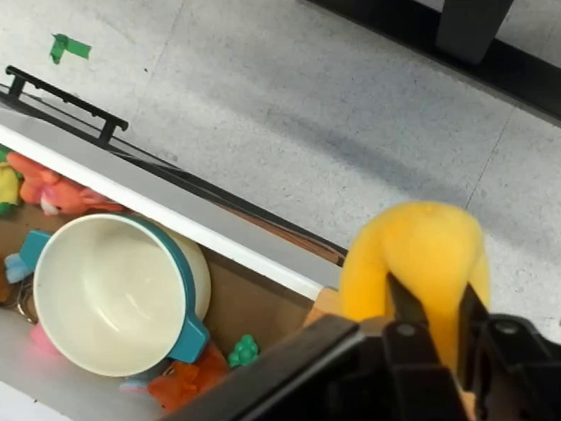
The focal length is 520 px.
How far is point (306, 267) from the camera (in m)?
0.393
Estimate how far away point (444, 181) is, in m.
0.912
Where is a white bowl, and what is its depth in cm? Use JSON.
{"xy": [109, 294], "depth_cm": 44.4}
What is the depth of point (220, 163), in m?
0.962
